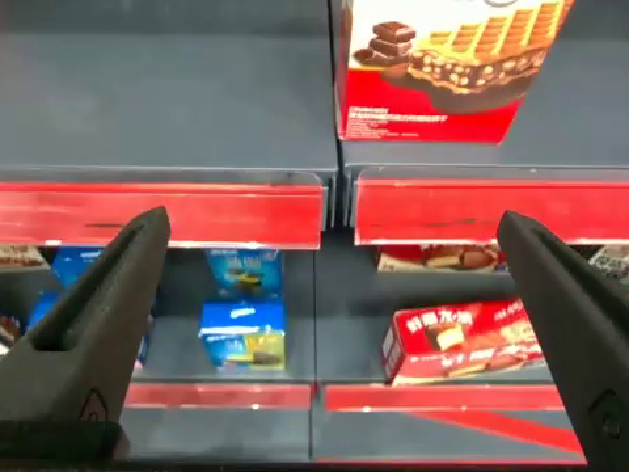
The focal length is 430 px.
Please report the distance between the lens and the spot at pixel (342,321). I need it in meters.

0.634 m.

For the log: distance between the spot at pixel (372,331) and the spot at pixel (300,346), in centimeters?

10.7 cm.

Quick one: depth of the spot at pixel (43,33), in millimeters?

323 mm.

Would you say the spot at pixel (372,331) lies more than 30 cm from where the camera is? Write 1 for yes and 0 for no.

1

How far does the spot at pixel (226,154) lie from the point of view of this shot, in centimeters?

25.1 cm.

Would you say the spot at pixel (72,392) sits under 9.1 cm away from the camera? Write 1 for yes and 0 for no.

1

